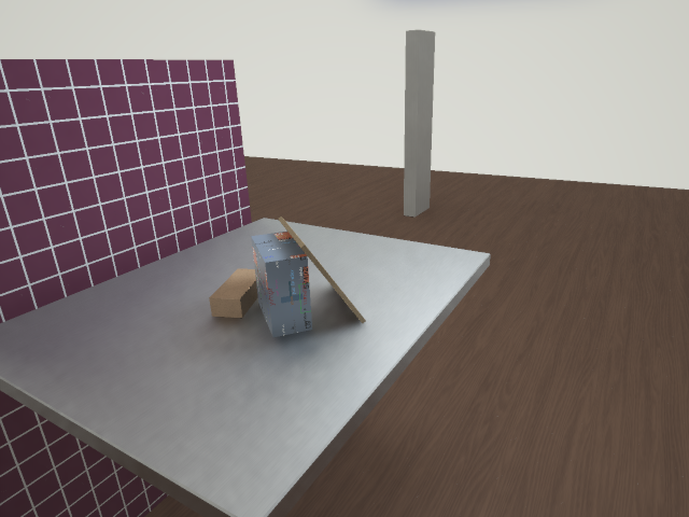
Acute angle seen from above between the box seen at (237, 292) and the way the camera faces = 11°
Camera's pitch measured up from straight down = 68°
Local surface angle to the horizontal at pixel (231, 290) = 0°
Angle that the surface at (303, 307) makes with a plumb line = 0°
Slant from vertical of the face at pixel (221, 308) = 0°
